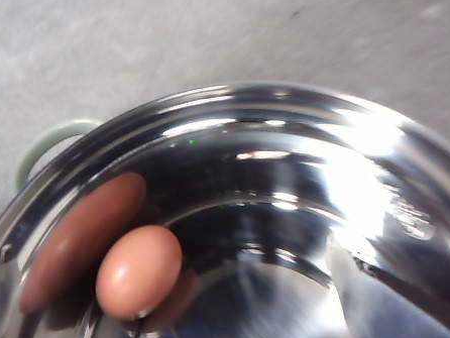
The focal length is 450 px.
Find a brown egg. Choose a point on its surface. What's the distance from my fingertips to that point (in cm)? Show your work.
Where the fingertips would meet: pixel (178, 258), depth ≈ 13.4 cm
Brown egg: pixel (139, 270), depth ≈ 23.4 cm
Ahead = object depth - fingertip depth = 23.4 - 13.4 = 10.0 cm
Right of the fingertips ≈ -2.0 cm
Down from the fingertips ≈ 2.6 cm
Distance = sqrt(ahead^2 + right^2 + down^2) = sqrt(10.0^2 + (-2.0)^2 + 2.6^2) = 10.5 cm
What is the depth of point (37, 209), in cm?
23.1
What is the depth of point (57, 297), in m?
0.236
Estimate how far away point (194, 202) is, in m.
0.265
